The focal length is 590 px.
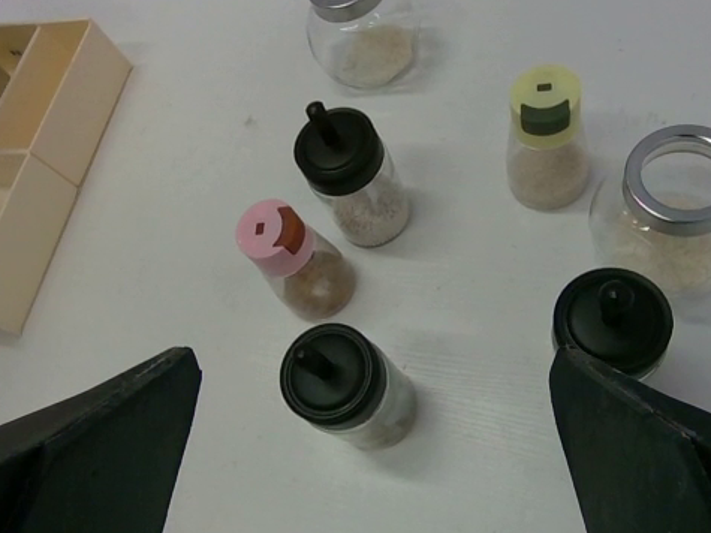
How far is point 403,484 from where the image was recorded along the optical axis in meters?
0.415

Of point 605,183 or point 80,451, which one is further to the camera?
point 605,183

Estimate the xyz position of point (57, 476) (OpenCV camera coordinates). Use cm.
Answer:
(-4.4, 3.1, 8.7)

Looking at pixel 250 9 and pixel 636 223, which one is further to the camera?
pixel 250 9

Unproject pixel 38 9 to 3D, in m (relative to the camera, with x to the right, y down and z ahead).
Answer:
(-0.428, -0.347, 0.804)

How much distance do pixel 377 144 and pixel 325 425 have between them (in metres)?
0.196

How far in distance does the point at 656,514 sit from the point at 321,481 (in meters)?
0.372

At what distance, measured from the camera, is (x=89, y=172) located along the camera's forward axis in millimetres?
642

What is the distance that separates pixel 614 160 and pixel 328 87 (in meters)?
0.281

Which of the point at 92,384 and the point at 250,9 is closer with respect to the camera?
the point at 92,384

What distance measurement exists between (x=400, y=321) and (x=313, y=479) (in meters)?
0.136

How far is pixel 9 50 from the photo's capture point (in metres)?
0.708

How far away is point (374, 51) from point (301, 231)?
8.28 inches

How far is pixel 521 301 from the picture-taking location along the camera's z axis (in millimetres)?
442

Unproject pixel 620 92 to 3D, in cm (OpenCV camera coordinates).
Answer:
(22.3, -14.7, 49.0)

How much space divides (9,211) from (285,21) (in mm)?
341

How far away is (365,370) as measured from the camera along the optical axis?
13.59 inches

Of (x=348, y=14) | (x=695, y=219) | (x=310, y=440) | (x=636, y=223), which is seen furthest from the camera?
(x=348, y=14)

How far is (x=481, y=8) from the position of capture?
573 mm

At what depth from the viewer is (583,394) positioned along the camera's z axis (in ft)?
0.401

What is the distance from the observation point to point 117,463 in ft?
0.347

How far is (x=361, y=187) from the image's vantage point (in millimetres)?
425

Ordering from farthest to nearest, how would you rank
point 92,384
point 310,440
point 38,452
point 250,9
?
point 250,9 > point 92,384 > point 310,440 > point 38,452
